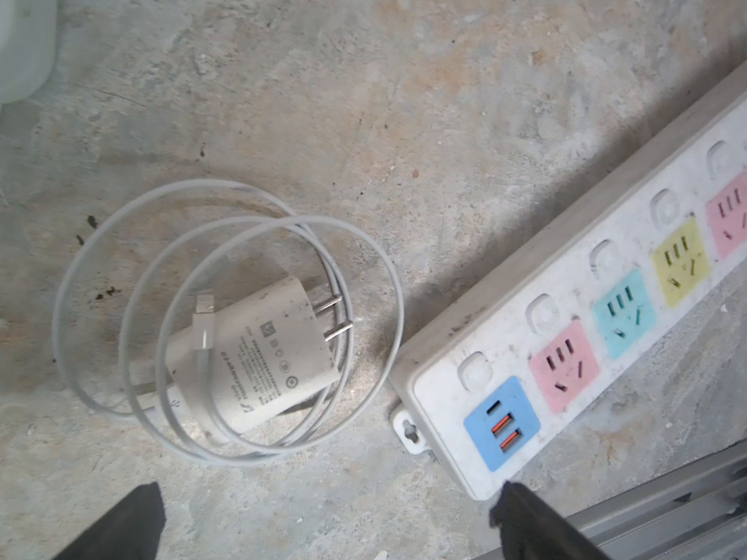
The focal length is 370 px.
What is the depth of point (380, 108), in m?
0.172
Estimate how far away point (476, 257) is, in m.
0.198
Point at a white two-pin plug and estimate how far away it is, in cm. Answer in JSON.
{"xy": [255, 351], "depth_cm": 14.6}
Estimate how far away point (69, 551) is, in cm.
6.9
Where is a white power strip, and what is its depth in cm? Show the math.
Location: (622, 306)
Endpoints: (582, 197), (688, 310)
Size in pixels = √((688 − 582)² + (310 − 197)²) = 155 px
Actual size ≈ 8.3 cm
Distance = focal length × actual size ÷ size in pixels = 370 × 8.3 ÷ 155 = 19.8 cm
